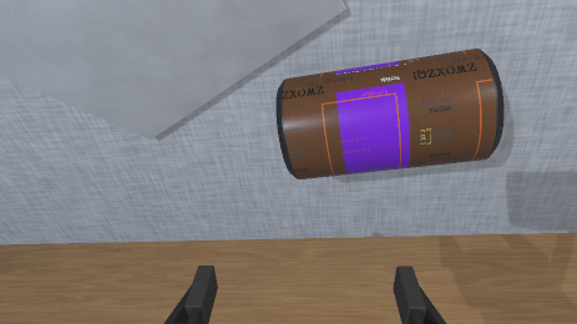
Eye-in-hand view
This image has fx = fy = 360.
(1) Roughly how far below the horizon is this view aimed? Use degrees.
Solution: 50°
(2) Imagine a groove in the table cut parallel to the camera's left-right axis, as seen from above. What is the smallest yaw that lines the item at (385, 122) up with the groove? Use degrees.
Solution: 13°
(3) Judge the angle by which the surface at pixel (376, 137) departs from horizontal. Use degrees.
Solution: 15°
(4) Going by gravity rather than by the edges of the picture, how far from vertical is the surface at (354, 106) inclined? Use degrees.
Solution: 42°
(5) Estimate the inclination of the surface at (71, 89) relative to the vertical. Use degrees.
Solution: 64°
